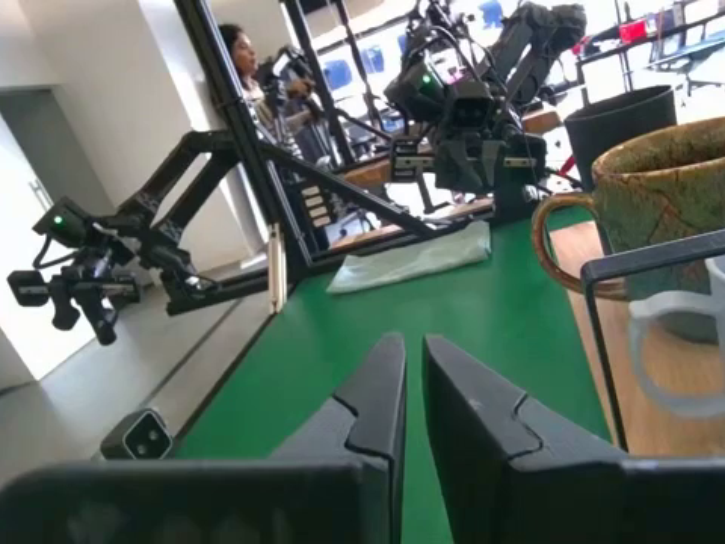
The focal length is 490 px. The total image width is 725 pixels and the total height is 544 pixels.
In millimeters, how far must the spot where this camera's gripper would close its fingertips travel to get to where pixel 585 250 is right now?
406

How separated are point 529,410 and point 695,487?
3.7 cm

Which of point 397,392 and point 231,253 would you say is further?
point 231,253

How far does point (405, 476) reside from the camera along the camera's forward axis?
0.33 m

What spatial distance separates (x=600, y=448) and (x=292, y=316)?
0.66 meters

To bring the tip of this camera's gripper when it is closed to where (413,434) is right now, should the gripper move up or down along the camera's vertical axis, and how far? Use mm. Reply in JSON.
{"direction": "down", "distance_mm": 104}

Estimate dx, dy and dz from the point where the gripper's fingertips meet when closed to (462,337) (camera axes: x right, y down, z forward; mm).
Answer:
(85, 46, 375)

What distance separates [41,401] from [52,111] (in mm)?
2322

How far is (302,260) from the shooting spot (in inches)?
32.65

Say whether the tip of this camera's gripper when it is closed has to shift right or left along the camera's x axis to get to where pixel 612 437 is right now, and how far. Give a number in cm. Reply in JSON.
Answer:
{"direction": "right", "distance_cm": 14.4}

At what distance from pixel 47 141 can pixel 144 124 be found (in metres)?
0.73

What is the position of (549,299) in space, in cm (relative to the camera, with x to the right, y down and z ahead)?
(18.7, 2.8, 48.6)

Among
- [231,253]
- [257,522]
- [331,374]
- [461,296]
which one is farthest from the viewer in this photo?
[231,253]

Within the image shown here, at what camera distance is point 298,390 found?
507 millimetres

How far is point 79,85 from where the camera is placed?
3.85m

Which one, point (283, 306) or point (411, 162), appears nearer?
point (411, 162)

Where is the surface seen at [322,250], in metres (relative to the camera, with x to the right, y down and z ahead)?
(-0.072, -0.040, 0.899)

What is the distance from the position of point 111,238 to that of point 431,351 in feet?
2.56

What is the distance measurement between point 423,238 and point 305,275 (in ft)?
0.69

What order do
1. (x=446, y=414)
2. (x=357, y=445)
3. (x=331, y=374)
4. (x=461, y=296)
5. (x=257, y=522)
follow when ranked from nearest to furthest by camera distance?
(x=257, y=522) < (x=357, y=445) < (x=446, y=414) < (x=331, y=374) < (x=461, y=296)

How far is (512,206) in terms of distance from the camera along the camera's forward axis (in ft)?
2.42

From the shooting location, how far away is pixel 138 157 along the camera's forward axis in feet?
13.05

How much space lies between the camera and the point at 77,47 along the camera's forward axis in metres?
3.75

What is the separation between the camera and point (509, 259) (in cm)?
61.3

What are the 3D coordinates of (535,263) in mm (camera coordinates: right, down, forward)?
(204, -10, 574)

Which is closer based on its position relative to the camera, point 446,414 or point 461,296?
point 446,414

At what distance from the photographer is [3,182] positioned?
11.338ft
